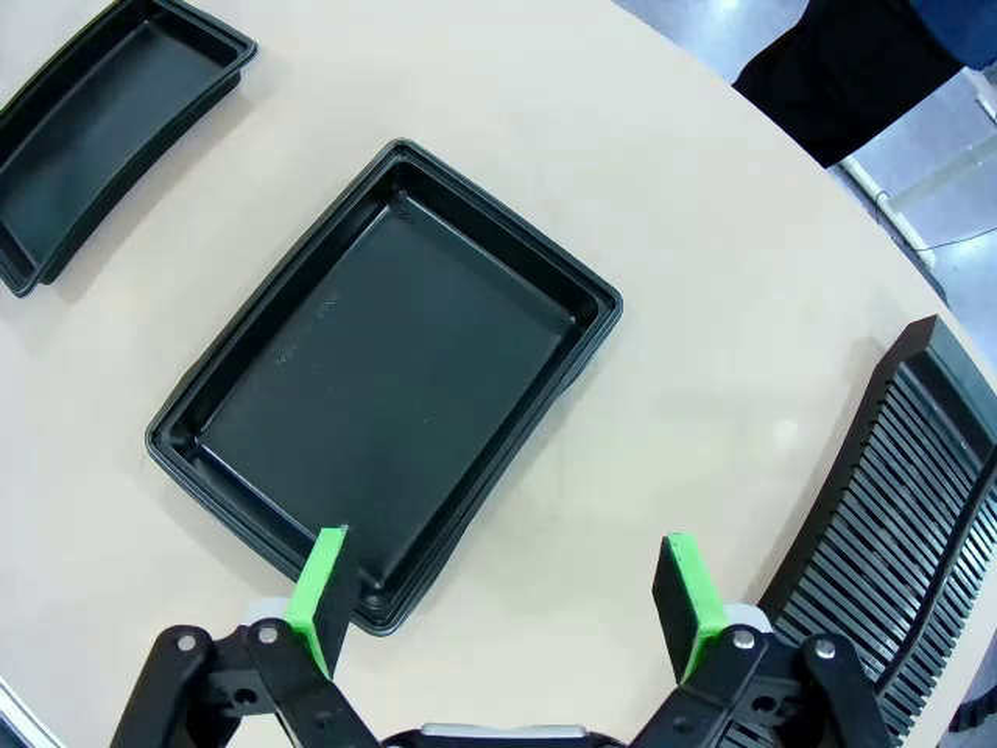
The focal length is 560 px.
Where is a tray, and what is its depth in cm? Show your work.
Position in the image: (385, 373)
Edges: (260, 288), (502, 471)
Size in the image = √((502 - 260)² + (471 - 288)²) = 303 px
Real size ≈ 13.3 cm
Depth = focal length × real size / size in the image = 560 × 13.3 / 303 = 24.6 cm
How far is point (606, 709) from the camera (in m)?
0.253
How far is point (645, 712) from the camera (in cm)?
25.5
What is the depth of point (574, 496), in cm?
26.7
